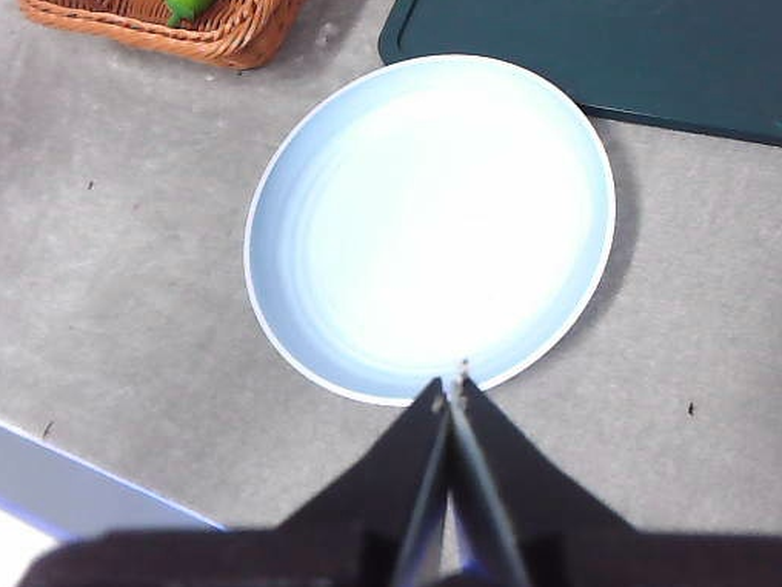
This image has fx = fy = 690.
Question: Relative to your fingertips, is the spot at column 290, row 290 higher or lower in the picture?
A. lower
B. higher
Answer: B.

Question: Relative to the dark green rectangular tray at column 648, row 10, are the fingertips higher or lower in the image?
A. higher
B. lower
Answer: B.

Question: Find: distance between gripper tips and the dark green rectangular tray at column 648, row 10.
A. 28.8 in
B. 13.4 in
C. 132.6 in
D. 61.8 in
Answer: B.

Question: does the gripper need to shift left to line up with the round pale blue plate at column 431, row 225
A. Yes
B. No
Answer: A.

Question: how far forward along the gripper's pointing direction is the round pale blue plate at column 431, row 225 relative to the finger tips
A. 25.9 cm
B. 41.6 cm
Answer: A.

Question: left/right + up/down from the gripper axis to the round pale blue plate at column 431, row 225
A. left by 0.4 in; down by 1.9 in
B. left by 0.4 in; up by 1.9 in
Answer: A.

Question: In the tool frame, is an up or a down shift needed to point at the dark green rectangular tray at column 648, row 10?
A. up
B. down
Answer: A.

